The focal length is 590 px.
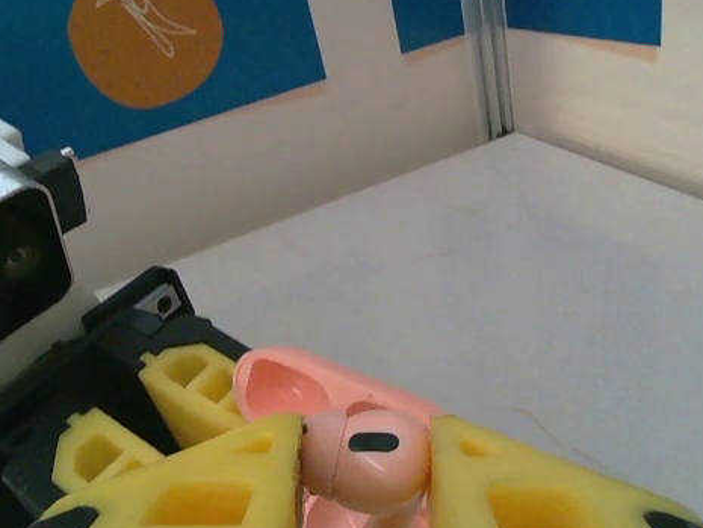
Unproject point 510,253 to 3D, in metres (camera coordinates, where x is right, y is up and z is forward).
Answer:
(0.147, 0.010, 0.547)

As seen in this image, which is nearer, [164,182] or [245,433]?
[245,433]

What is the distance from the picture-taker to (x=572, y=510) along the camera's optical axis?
0.229ft

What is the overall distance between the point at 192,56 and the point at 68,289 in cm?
56.3

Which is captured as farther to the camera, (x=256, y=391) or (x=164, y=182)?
(x=164, y=182)

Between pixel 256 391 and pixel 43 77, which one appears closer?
pixel 256 391

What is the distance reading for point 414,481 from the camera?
8.4 centimetres

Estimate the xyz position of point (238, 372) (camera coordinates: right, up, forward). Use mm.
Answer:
(-28, -27, 149)

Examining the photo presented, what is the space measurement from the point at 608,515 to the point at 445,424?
27 mm

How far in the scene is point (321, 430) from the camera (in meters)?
0.09

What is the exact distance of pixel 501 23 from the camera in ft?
2.53

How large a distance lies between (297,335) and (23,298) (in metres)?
0.36

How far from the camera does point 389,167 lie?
2.715 ft

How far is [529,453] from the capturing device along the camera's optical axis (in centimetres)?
7.9

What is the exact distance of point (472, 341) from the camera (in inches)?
17.97

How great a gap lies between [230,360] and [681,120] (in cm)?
56.1

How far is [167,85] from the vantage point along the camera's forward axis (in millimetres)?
668
